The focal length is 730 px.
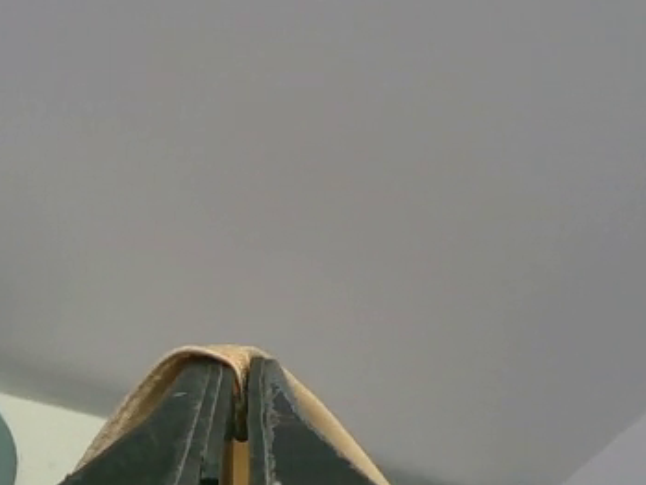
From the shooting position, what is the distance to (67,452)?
0.716 m

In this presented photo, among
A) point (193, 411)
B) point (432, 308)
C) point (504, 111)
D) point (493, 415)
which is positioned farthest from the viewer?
point (493, 415)

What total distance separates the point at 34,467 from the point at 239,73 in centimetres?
42.5

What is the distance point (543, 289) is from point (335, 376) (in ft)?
0.839

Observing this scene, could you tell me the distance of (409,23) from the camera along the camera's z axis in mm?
608

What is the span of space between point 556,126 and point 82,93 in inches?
16.82

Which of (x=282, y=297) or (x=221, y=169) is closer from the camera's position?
(x=221, y=169)

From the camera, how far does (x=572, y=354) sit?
2.967ft

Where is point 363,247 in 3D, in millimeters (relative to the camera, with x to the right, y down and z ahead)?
(40, 6, 743)

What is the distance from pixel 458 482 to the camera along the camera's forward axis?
103.9cm

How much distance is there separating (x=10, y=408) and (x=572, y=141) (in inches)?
24.36

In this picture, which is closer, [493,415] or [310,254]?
[310,254]

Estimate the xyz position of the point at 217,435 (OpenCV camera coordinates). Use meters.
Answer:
(-0.014, 0.026, 0.096)

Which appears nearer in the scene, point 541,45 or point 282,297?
point 541,45

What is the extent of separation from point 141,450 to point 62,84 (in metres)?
0.553

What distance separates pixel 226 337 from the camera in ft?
2.586

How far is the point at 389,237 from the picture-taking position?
74.2cm

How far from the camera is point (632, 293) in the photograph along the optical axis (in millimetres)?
855

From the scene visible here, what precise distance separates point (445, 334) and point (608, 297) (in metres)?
0.191

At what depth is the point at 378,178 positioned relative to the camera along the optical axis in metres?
0.696

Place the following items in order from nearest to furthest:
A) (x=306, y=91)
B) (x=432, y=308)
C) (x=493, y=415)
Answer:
(x=306, y=91), (x=432, y=308), (x=493, y=415)

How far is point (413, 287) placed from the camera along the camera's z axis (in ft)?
2.592

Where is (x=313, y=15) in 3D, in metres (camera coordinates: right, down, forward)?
(-0.008, -0.179, 0.588)
